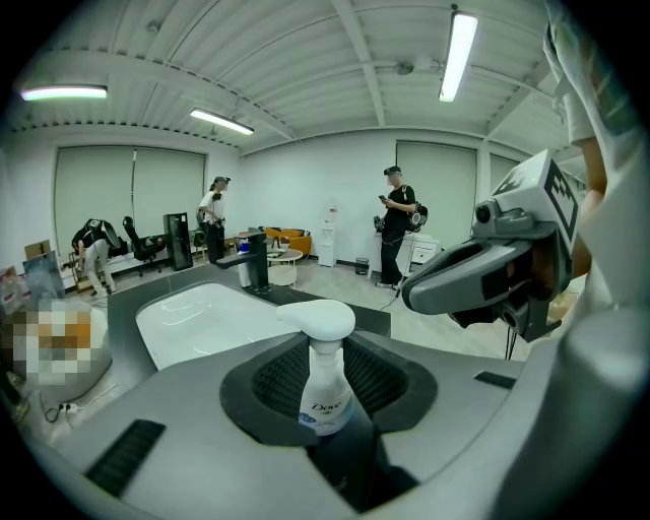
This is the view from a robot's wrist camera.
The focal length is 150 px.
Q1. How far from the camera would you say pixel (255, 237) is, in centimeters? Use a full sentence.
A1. From the lens, pixel (255, 237) is about 42.9 cm away.

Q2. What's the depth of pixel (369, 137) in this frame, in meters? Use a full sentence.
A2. Seen from the camera, pixel (369, 137) lies at a depth of 2.660 m.

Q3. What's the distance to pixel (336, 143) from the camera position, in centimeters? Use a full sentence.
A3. In this image, the depth of pixel (336, 143) is roughly 294.0 cm.

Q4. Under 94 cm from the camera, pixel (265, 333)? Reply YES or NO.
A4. YES

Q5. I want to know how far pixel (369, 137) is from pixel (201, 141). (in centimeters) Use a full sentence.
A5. The estimated distance from pixel (201, 141) to pixel (369, 137) is 417.9 cm.

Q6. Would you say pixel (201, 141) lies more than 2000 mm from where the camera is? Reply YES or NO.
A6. YES

